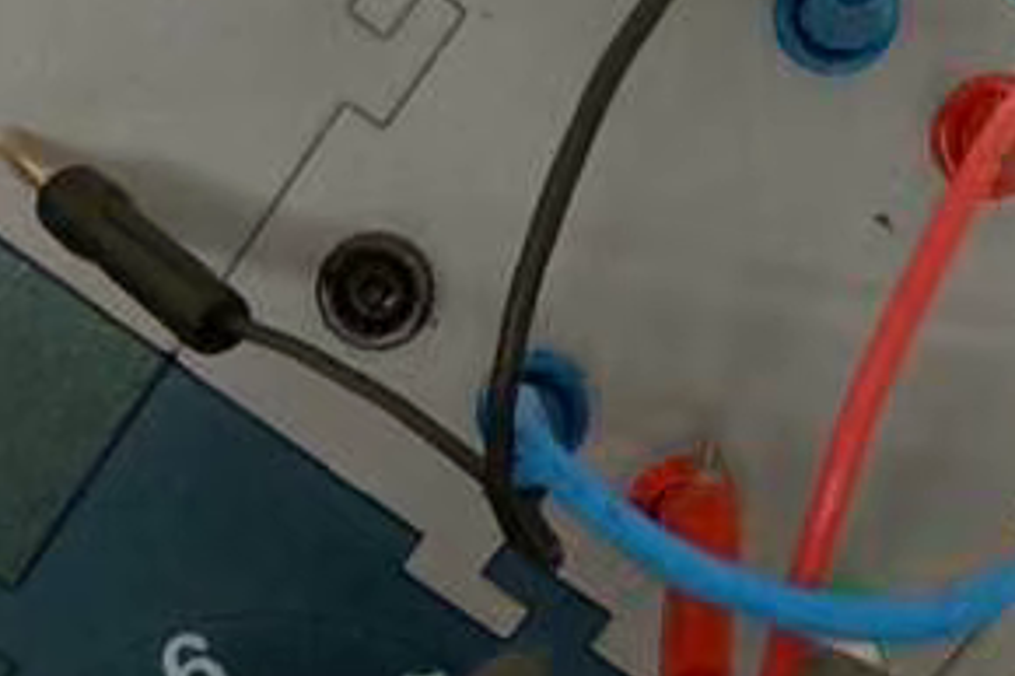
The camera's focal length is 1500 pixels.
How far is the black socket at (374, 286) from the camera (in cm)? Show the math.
True size ≈ 1.4 cm
Edge pixels: (374, 232), (374, 348)
Apparent size = 348 - 232 = 116 px
Depth = focal length × true size / apparent size = 1500 × 1.4 / 116 = 18.1 cm
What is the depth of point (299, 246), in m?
0.18
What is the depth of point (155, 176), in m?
0.17
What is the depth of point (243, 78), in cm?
17.1
